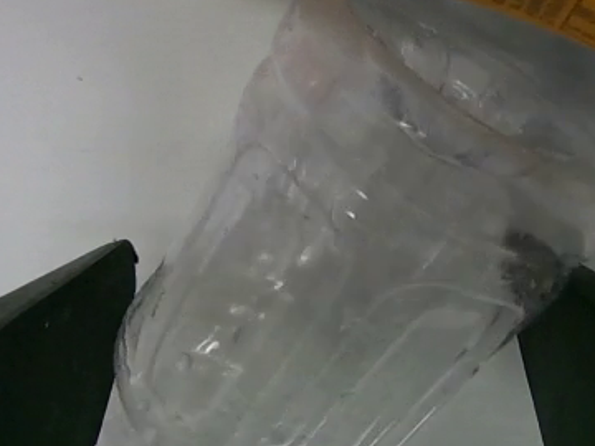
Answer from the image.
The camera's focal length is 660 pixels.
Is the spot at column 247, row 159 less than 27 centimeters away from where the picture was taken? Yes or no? Yes
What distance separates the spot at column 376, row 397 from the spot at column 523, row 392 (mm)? ~36 millimeters
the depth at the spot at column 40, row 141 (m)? ~0.188 meters
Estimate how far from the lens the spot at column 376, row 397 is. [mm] ~158 millimeters
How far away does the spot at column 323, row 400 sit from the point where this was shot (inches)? ~6.3 inches
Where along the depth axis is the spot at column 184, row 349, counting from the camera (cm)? ~16.8 centimeters
